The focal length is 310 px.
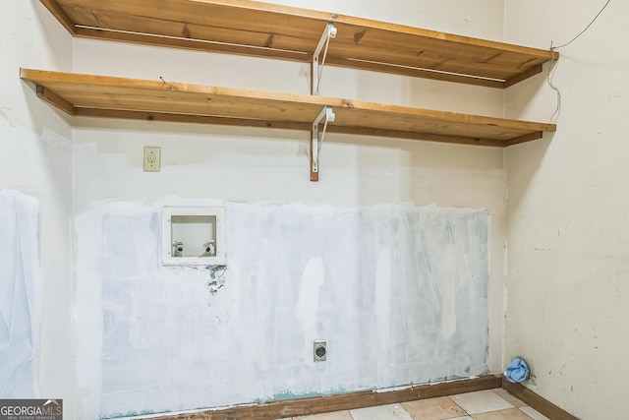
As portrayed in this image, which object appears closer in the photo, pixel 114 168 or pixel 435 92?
pixel 114 168

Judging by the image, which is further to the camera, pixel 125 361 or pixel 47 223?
pixel 125 361

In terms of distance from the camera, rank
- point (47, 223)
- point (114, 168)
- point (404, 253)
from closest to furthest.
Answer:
point (47, 223) < point (114, 168) < point (404, 253)

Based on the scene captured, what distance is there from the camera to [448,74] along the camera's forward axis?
176cm

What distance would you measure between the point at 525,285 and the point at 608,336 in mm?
423

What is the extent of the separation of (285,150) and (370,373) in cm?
126

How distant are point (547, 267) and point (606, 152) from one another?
0.60 meters

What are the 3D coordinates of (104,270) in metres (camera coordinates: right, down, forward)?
(-0.94, 0.27, 1.39)

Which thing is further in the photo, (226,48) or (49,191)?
(226,48)

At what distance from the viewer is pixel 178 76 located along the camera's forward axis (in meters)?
1.44

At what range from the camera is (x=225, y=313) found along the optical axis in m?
1.50

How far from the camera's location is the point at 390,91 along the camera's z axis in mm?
1687

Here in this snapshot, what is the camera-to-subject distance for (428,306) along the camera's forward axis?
1733 millimetres

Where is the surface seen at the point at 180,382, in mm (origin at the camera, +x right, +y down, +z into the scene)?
(-634, 813, 1461)

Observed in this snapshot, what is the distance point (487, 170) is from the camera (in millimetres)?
1825

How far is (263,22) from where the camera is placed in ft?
4.26

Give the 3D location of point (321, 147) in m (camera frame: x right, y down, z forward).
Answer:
(0.04, -0.33, 1.61)

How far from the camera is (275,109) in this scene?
4.45ft

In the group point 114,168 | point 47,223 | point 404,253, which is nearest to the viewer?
point 47,223

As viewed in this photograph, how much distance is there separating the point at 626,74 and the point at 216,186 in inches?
71.4

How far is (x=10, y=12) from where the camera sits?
3.22ft

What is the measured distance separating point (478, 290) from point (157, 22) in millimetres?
2120

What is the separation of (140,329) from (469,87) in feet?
7.09
